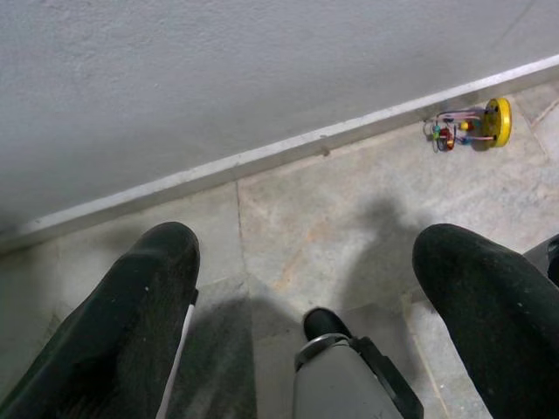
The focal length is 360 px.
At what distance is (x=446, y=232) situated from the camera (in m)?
0.092

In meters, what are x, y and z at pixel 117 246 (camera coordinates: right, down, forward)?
(-0.310, 0.073, 0.659)

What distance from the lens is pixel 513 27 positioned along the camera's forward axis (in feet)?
1.462

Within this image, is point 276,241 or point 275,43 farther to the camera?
point 276,241

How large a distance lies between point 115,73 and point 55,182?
0.250 metres

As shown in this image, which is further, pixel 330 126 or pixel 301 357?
pixel 330 126

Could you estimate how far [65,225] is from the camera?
1.995 feet

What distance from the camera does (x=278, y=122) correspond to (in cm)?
50.5

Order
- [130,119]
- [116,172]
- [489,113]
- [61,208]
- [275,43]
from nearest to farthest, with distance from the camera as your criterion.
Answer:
[275,43]
[130,119]
[116,172]
[61,208]
[489,113]

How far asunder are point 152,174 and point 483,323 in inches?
21.15

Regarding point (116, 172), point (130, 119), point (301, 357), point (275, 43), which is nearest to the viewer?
point (301, 357)

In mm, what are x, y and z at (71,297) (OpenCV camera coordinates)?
(-397, 168, 658)

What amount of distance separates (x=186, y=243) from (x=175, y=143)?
0.402 metres

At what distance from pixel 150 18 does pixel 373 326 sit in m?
0.580

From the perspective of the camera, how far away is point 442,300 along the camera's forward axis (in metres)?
0.090

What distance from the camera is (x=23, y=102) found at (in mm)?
290

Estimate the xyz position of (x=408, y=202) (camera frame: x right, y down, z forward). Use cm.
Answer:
(23.2, -0.9, 66.3)

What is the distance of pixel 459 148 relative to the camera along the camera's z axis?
2.211ft

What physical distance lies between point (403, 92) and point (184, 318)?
0.539 m

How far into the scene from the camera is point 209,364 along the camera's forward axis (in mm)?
638

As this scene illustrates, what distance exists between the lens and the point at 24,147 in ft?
1.166

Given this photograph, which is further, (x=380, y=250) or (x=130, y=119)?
(x=380, y=250)

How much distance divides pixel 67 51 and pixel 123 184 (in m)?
0.325
